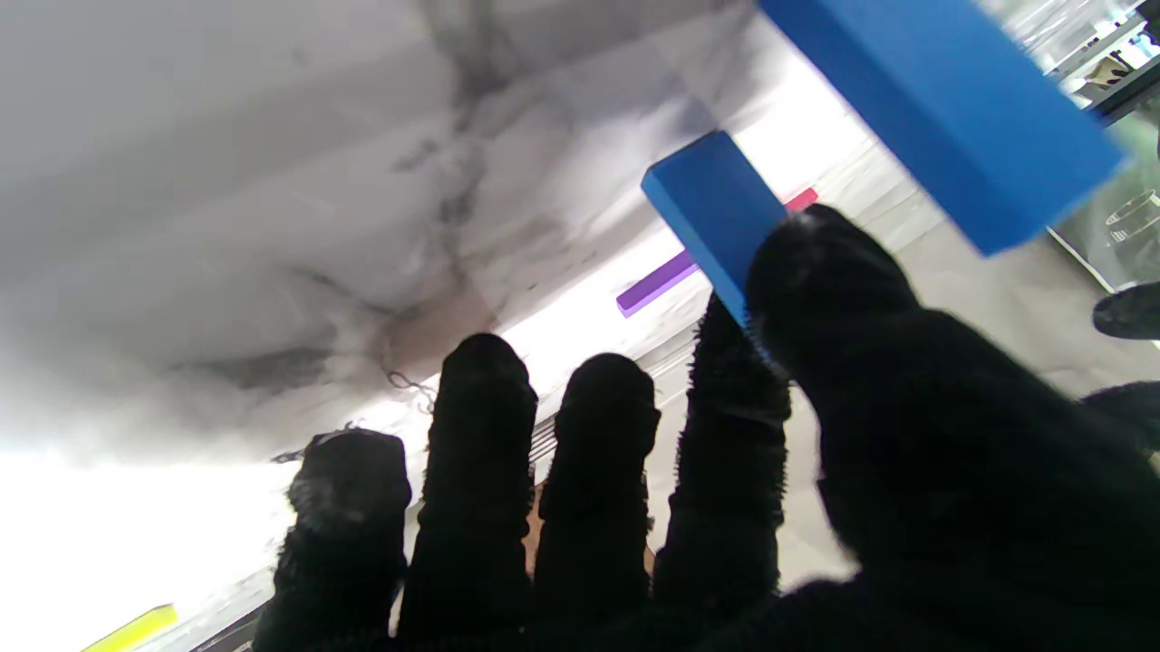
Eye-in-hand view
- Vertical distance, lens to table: 33 millimeters.
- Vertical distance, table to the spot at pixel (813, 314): 39 millimeters.
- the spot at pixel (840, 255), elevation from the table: 34 millimeters.
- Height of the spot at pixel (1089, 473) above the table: 63 millimeters.
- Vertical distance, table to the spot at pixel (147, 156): 0 millimeters.
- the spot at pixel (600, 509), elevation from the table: 51 millimeters.
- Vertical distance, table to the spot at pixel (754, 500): 69 millimeters.
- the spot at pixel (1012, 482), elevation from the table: 61 millimeters.
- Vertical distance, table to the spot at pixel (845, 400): 48 millimeters.
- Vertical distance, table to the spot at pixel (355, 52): 0 millimeters.
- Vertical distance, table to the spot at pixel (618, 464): 45 millimeters.
